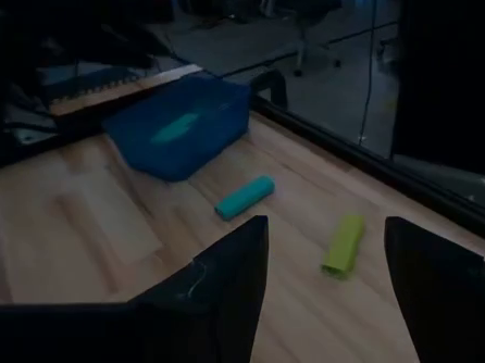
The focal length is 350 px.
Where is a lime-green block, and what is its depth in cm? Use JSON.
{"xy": [339, 261], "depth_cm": 33.2}
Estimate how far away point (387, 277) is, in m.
0.331
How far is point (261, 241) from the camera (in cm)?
8.7
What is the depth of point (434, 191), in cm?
41.0
